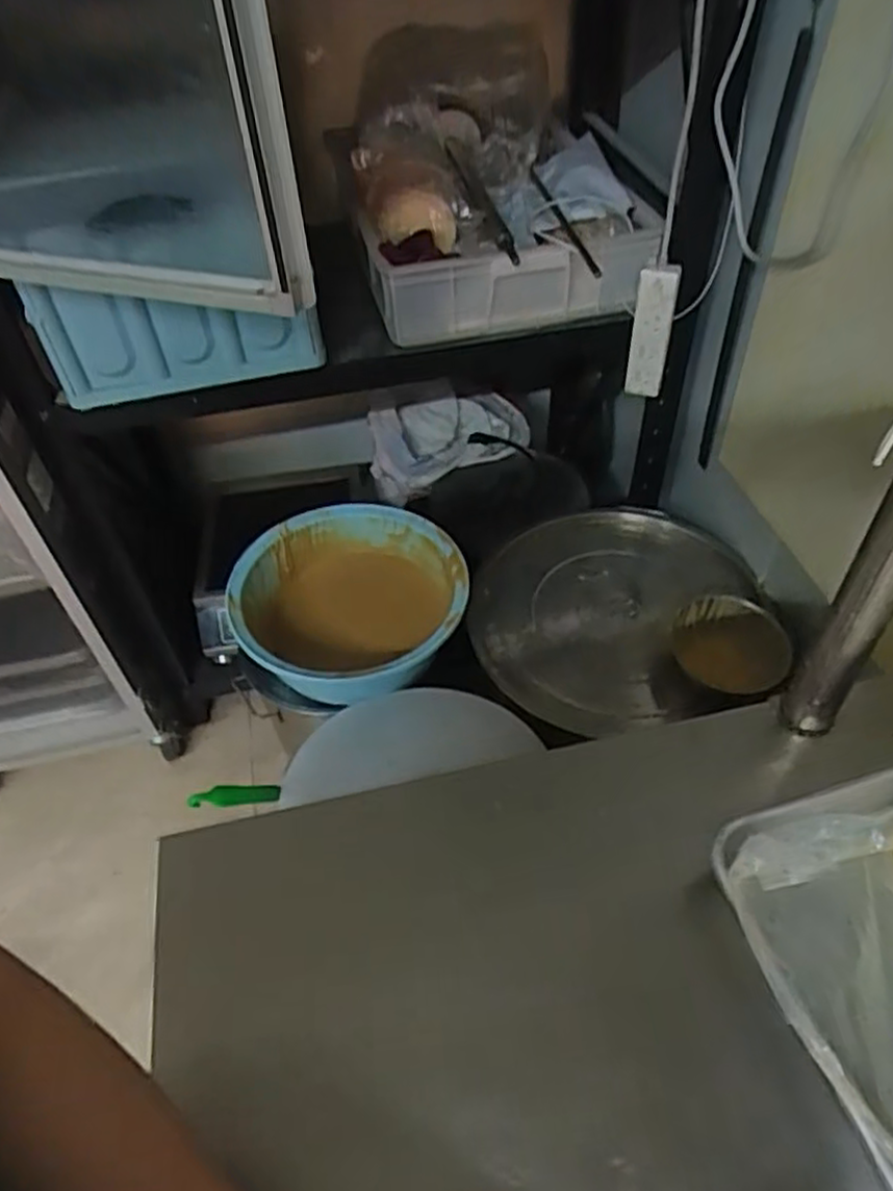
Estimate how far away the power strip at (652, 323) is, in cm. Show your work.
Endpoints: (664, 265), (642, 398)
Real span ≈ 19.9 cm
Span in pixels = √((664 - 642)² + (398 - 265)²) = 135 px
Focal length ≈ 760 px
Distance = focal length · real span / span in pixels = 760 · 19.9 / 135 = 112.0 cm
